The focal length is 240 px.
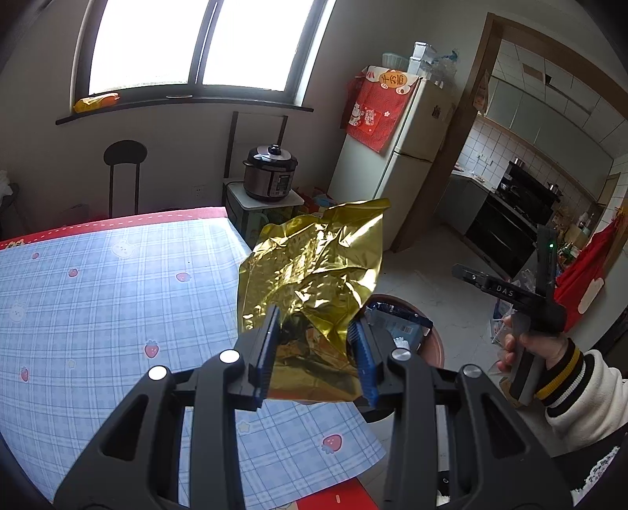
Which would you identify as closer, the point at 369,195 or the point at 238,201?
the point at 238,201

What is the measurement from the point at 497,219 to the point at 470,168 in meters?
1.02

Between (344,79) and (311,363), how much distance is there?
1.79 meters

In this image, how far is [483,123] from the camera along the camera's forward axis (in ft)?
8.24

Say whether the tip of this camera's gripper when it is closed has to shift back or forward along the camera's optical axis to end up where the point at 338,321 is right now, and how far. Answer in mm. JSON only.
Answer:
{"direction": "back", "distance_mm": 27}

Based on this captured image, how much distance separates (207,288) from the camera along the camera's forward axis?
15.98 inches

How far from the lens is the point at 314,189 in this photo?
1.88 metres

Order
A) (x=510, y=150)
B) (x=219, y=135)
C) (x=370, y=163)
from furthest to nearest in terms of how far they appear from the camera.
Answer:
(x=510, y=150) → (x=370, y=163) → (x=219, y=135)

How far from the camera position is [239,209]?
1.28m

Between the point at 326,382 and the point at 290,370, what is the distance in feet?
0.06

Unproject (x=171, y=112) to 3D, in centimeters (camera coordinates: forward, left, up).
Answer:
(93.8, 73.8, 72.5)

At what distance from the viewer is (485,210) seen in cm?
244.2

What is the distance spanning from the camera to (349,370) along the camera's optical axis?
0.11 meters

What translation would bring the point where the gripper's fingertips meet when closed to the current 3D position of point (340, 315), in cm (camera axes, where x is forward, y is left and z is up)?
(-2.6, -1.2, 0.7)

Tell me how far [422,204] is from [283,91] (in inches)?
54.16

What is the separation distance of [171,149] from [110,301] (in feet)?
3.59

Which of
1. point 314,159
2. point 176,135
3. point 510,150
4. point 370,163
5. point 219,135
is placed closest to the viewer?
point 176,135

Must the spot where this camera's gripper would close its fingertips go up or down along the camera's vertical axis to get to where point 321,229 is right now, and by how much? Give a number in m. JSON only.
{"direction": "up", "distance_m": 0.048}

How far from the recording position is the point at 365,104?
4.420ft

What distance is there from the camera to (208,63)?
964mm

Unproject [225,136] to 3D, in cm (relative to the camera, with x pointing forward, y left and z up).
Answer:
(123.8, 52.1, 67.8)

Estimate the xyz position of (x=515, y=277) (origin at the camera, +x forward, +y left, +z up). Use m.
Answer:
(2.196, -2.497, -0.316)

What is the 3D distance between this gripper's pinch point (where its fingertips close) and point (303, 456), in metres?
0.25

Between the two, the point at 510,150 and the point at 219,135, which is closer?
the point at 219,135

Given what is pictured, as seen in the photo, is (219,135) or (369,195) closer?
(219,135)

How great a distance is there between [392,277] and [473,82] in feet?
5.40

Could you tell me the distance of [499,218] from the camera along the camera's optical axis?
2.31 m
